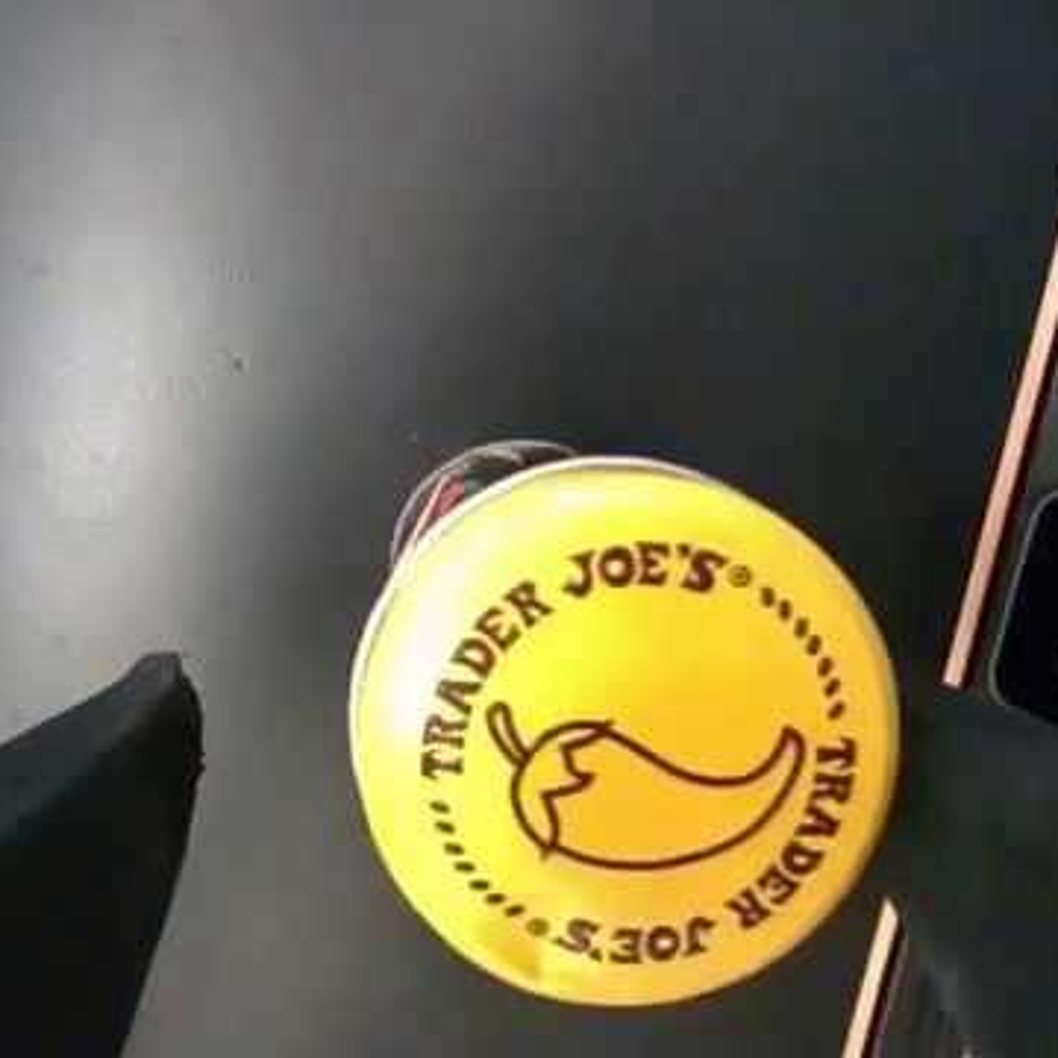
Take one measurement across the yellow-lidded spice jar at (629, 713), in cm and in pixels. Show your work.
Real size ≈ 4.7 cm
Edge pixels: (509, 984), (729, 490)
Size in the image = √((729 - 509)² + (984 - 490)²) = 541 px
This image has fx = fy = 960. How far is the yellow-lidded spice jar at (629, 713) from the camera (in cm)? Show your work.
Depth = focal length × real size / size in the image = 960 × 4.7 / 541 = 8.3 cm
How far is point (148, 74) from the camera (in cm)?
17.9
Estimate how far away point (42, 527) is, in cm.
19.0
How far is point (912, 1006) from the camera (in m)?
0.208
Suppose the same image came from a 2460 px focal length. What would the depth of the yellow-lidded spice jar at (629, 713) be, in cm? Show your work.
Depth = focal length × real size / size in the image = 2460 × 4.7 / 541 = 21.4 cm
